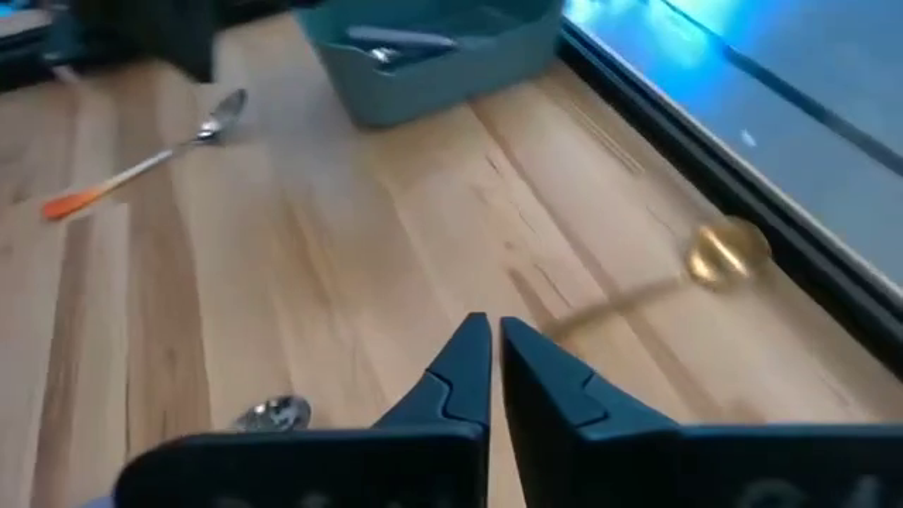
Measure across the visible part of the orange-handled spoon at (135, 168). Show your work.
True size ≈ 16.4 cm
Edge pixels: (49, 219), (244, 104)
Size in pixels = √((244 - 49)² + (219 - 104)²) = 226 px
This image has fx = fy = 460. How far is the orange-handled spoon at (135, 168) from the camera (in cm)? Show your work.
Depth = focal length · true size / size in pixels = 460 · 16.4 / 226 = 33.4 cm
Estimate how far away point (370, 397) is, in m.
0.24
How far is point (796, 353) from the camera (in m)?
0.23
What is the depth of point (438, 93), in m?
0.35
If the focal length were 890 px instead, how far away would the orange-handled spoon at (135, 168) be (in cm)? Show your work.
Depth = focal length · true size / size in pixels = 890 · 16.4 / 226 = 64.6 cm
